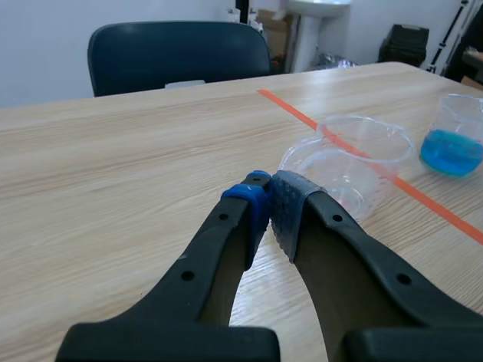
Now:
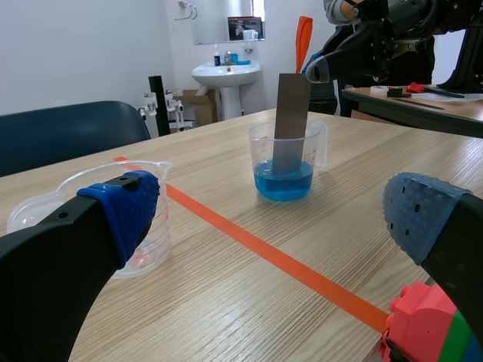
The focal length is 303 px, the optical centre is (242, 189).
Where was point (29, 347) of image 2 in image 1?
on the gripper
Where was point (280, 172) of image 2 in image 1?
[462, 149]
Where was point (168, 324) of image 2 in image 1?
hidden
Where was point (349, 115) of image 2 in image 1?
[459, 80]
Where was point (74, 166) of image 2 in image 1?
[224, 91]
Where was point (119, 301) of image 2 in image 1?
hidden
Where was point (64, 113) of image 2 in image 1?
[201, 30]
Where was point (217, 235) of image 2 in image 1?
[402, 194]
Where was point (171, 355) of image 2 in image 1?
hidden
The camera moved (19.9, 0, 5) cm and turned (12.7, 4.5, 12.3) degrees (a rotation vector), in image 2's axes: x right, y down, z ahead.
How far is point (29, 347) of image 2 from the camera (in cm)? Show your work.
In image 1: it moves with the camera, so can't triangulate
Estimated depth ≈ 6.3 cm
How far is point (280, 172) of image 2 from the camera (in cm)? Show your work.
In image 1: (462, 149)
Lens distortion: small
Corrected for the turn = (462, 149) rotated by (-12.7, -4.5, -12.3) degrees = (418, 176)
Shift in x = 418 - 280 = 138 px
Pixels from centre = 418 - 242 = 176 px
Depth = (focal length · move right - pixels from centre · move ahead) / shift = (303 · 19.9 - 176 · 5) / 138 = (6029.7 - 880) / 138 = 5149.7 / 138 = 37.3 cm
